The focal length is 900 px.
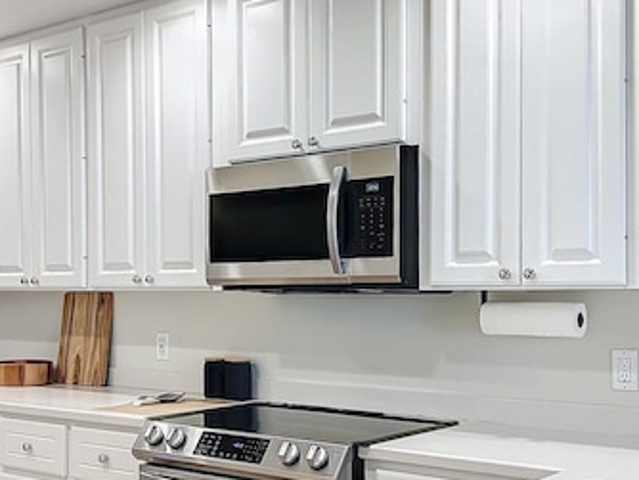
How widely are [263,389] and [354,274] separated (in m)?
0.89

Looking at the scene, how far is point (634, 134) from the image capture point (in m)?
2.35

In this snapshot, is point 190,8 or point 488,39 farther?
point 190,8

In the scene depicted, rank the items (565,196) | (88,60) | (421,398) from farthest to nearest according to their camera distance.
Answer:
(88,60), (421,398), (565,196)

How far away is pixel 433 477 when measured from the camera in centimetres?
230

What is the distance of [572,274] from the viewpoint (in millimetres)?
2407

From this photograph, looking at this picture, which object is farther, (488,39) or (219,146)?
(219,146)

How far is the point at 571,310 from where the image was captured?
8.48 feet

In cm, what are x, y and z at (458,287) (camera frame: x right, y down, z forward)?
(39, 14, 261)

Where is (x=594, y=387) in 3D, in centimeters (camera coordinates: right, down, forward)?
(79, 43, 268)

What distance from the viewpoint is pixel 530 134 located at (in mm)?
2494

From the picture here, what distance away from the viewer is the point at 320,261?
2766mm

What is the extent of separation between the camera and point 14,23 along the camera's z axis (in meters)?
3.65

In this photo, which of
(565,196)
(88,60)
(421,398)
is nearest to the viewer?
(565,196)

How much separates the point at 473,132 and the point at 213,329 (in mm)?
1420

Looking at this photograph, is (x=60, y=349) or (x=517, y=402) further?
(x=60, y=349)

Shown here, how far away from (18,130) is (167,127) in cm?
89

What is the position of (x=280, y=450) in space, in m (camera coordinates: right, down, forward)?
(-0.11, 0.58, 2.45)

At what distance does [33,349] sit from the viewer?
4131 mm

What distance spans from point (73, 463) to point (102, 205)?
1011 millimetres

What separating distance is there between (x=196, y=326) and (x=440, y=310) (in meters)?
1.08

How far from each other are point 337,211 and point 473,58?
0.57 metres

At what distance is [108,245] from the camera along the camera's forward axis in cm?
343
